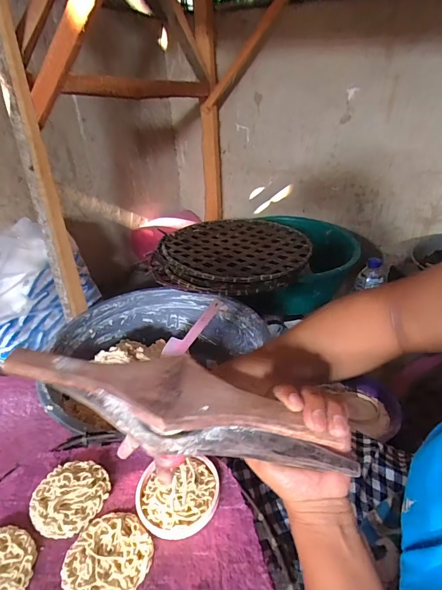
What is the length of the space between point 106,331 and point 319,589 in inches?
25.54

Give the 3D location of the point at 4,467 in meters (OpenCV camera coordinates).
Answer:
(-0.403, 0.321, 0.661)

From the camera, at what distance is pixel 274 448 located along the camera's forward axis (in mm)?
281

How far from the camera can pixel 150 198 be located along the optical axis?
4.229 feet

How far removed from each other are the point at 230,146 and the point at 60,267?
76.2 centimetres

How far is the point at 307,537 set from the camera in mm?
270

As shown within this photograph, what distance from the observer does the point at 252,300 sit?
96.1 centimetres

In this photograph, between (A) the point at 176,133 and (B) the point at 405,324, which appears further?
(A) the point at 176,133

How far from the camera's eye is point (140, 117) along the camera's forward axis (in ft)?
3.712

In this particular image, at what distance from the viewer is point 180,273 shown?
0.841 meters

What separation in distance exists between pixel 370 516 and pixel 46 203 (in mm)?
677

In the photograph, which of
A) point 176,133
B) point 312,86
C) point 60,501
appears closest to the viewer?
point 60,501

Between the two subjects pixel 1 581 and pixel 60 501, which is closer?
pixel 1 581

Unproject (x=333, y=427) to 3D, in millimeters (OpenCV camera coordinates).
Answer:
(81, 95, 254)

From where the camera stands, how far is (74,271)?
29.23 inches

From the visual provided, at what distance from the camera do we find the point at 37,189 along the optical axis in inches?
24.99

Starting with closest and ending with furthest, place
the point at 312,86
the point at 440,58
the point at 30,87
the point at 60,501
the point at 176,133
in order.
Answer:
the point at 60,501 → the point at 30,87 → the point at 440,58 → the point at 312,86 → the point at 176,133

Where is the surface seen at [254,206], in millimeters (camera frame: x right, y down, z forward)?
(122, -320, 1288)

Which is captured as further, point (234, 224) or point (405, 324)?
point (234, 224)

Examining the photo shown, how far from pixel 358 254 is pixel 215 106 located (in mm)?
620

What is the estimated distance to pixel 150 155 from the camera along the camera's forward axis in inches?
49.08

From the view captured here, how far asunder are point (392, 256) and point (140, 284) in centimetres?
82.5

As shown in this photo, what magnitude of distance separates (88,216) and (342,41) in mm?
800
